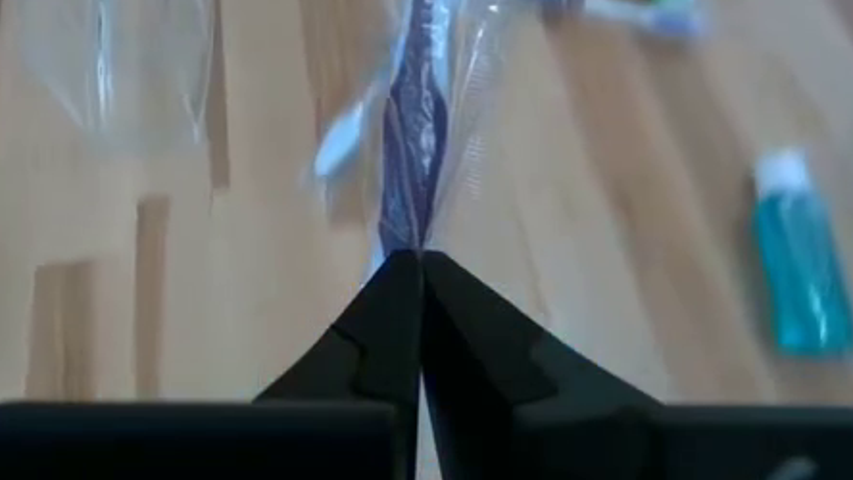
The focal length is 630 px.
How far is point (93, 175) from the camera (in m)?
0.30
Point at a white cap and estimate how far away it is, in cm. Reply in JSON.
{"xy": [784, 166], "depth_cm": 28.9}
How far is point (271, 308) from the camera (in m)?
0.27
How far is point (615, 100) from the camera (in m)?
0.33
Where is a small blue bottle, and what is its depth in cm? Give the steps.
Location: (813, 317)
Endpoints: (782, 150), (820, 356)
Size in the image = sqrt((820 - 782)**2 + (356 - 150)**2) = 209 px
Actual size ~ 9.4 cm
Depth = focal length * actual size / size in the image = 630 * 9.4 / 209 = 28.3 cm
